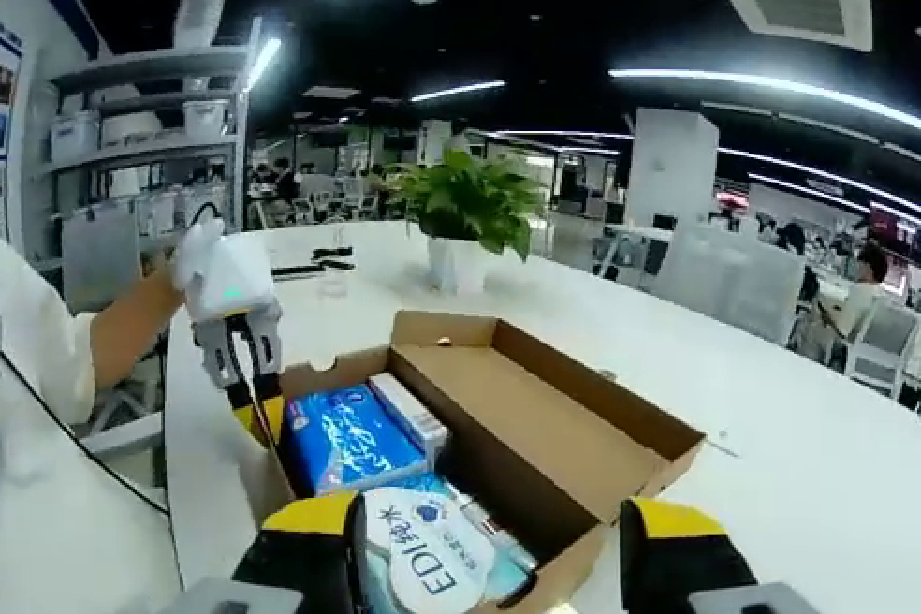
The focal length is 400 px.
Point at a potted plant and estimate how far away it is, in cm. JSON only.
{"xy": [472, 204], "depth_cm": 83.0}
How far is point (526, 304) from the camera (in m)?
0.92
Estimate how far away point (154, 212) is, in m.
1.81
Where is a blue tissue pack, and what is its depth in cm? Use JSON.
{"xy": [350, 448], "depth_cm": 31.4}
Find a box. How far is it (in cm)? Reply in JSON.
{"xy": [555, 444], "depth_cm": 31.5}
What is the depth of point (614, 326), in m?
0.84
